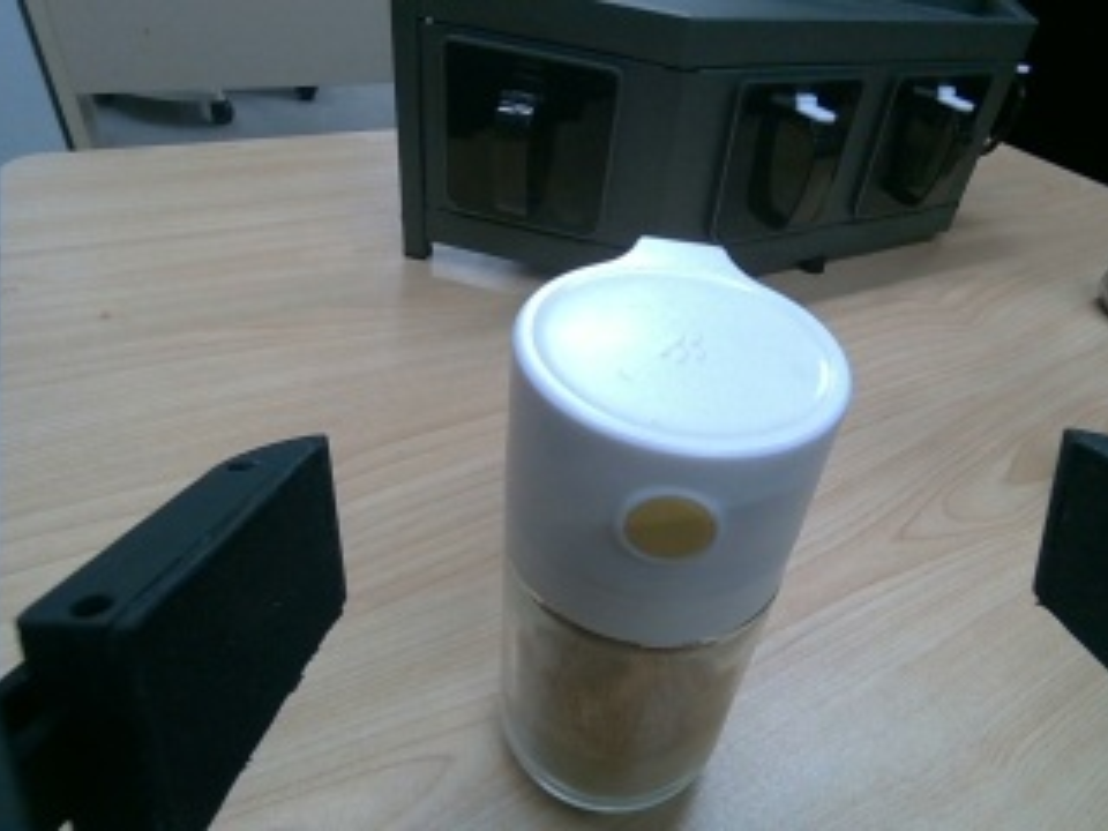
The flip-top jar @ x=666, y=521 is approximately 70 millimetres in width.
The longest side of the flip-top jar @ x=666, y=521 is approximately 167 millimetres.
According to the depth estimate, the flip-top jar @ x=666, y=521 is 157 millimetres from the camera.
